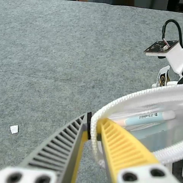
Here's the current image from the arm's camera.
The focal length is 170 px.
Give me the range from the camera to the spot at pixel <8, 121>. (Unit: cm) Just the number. 33.0
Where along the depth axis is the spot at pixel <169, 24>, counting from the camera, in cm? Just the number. 45.1
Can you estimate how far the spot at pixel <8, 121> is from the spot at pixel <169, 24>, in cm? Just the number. 44.6
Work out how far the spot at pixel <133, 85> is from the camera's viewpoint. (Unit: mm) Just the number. 357
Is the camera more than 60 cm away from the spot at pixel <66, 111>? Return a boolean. False
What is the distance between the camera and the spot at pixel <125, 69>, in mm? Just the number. 380
